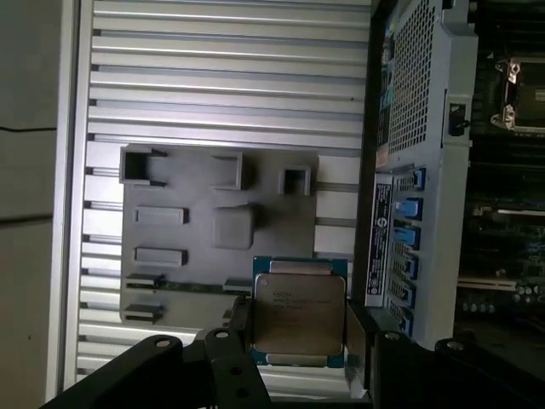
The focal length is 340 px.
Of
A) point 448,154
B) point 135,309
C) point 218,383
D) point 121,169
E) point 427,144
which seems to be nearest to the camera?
point 218,383

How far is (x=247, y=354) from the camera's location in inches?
3.83

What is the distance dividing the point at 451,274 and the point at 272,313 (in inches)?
4.77

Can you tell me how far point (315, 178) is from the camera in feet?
1.230

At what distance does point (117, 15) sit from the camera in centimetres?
38.1

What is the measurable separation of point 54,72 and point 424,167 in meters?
1.410

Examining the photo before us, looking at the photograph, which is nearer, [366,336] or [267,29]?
[366,336]

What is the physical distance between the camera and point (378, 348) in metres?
0.103

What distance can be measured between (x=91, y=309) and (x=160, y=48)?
31.6 cm

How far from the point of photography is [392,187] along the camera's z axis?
354mm

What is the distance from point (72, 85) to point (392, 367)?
1.444 ft

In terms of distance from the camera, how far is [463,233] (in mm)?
353

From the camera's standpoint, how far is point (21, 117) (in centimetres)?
122.0

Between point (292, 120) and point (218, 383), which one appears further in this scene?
point (292, 120)

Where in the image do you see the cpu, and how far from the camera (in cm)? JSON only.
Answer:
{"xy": [298, 312], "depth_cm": 15.8}

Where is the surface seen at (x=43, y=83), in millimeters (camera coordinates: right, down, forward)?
(-837, -458, 1214)

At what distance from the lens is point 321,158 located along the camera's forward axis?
1.234 ft

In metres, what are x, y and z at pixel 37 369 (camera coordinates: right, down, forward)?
(-0.905, 0.615, 1.275)
